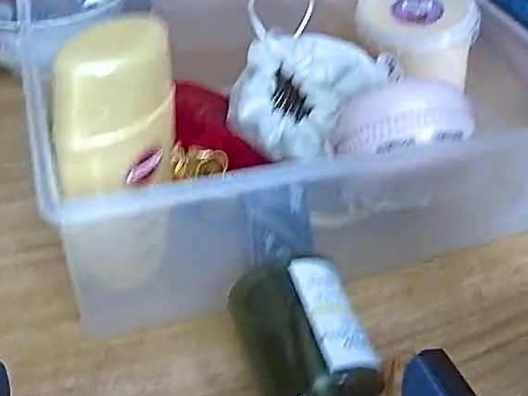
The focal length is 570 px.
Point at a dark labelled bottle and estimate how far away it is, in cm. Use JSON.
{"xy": [312, 358], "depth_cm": 16.6}
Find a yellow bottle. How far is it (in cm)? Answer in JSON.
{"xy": [111, 75], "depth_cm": 15.5}
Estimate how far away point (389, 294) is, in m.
0.237
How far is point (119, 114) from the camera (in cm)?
16.4
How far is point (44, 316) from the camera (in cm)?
21.4
